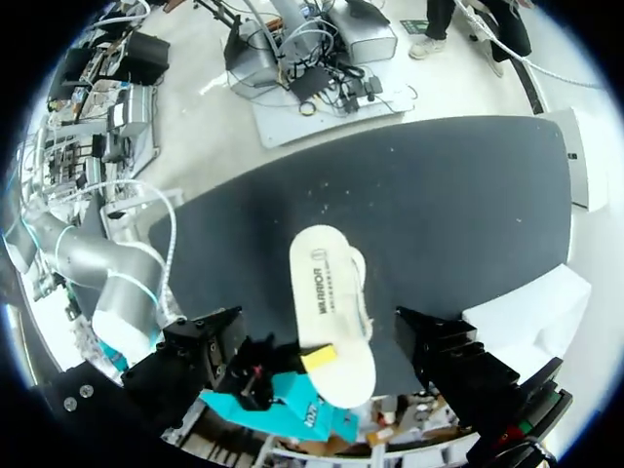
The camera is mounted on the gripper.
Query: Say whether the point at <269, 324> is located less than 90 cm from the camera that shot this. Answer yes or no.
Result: yes
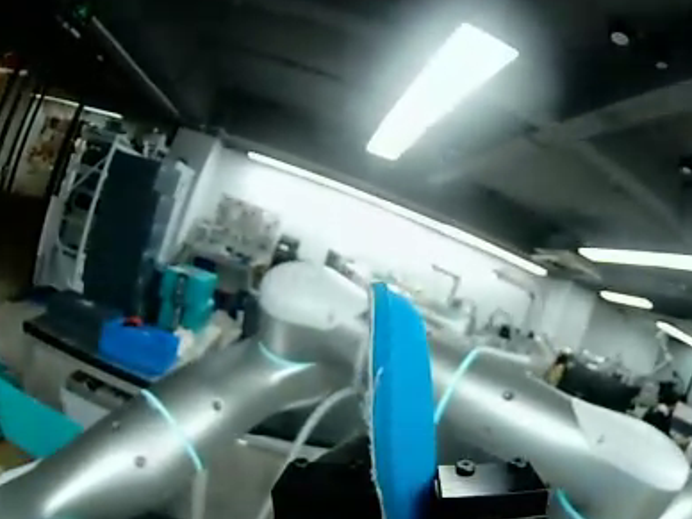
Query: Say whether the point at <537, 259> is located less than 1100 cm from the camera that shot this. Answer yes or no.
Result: yes
